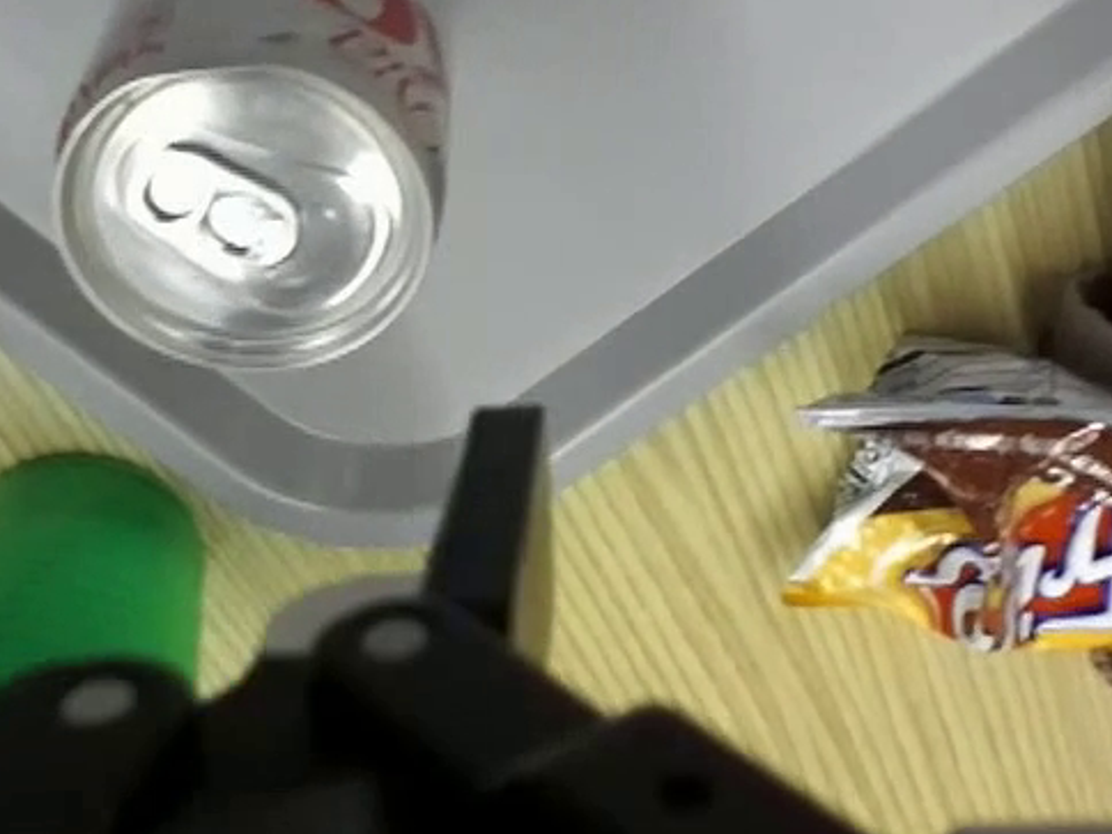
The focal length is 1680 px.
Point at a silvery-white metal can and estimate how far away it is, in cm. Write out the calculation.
Pixel: (258, 113)
Edges: (89, 73), (446, 102)
Apparent size = √((446 − 89)² + (102 − 73)²) = 358 px
Physical size ≈ 5.2 cm
Depth = focal length × physical size ÷ apparent size = 1680 × 5.2 ÷ 358 = 24.4 cm
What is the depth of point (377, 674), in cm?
10.7
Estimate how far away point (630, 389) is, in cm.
38.6
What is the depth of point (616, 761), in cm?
9.2
